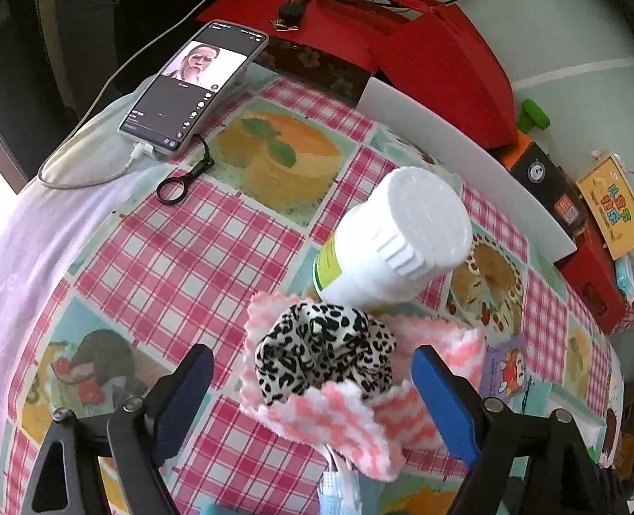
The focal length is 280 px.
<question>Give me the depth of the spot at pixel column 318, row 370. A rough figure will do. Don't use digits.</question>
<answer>One hundred twenty-eight millimetres</answer>
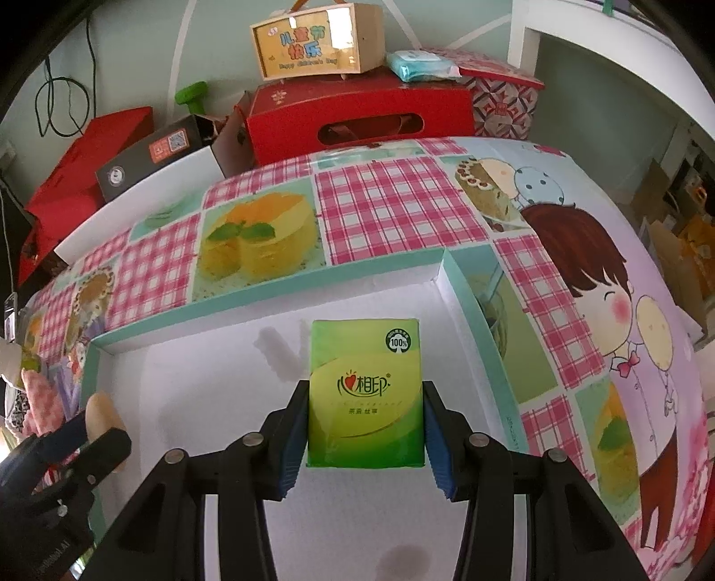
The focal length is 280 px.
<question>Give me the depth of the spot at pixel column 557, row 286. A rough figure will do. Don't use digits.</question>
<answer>One hundred sixty-five millimetres</answer>
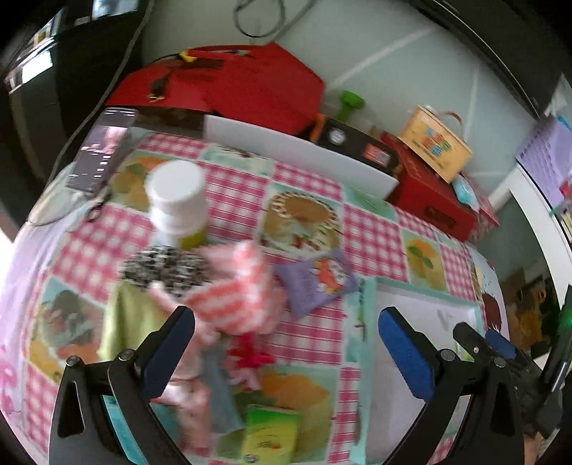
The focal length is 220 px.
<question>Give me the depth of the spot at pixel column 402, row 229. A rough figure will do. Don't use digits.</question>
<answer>Three hundred sixty-one millimetres</answer>
